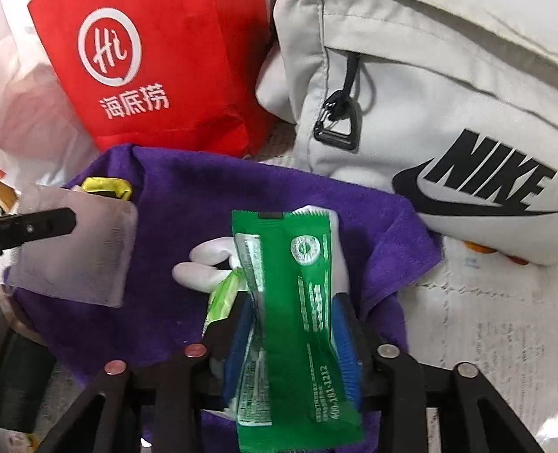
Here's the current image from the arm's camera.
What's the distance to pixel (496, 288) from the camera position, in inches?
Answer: Approx. 6.2 in
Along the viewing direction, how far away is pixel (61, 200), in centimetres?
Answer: Approx. 16.9 cm
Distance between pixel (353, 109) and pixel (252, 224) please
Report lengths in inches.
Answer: Approx. 3.8 in
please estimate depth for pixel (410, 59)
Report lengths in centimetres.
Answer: Approx. 11.6 cm
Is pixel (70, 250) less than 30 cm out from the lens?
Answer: Yes
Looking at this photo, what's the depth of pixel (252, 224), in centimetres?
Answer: Approx. 14.1 cm
